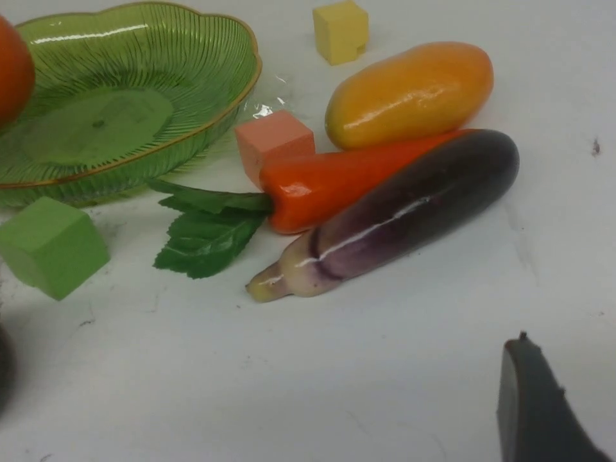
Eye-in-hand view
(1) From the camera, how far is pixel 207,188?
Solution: Roughly 37.6 centimeters from the viewpoint.
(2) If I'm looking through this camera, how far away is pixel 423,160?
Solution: Looks like 31.0 centimeters.
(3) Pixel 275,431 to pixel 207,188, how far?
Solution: I'd say 18.2 centimeters.
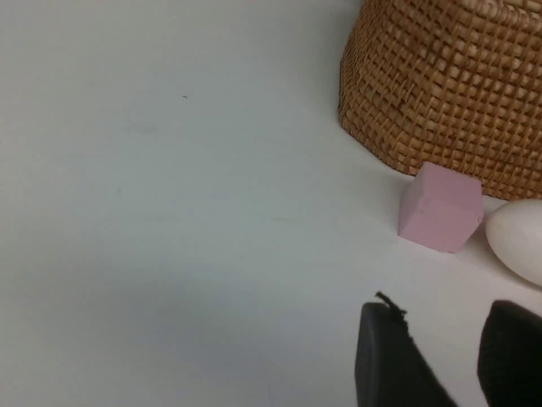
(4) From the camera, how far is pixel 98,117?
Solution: Roughly 32.8 centimeters from the viewpoint.
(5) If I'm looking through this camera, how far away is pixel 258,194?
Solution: Looks like 31.6 centimeters.
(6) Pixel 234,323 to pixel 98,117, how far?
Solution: I'd say 16.8 centimeters.
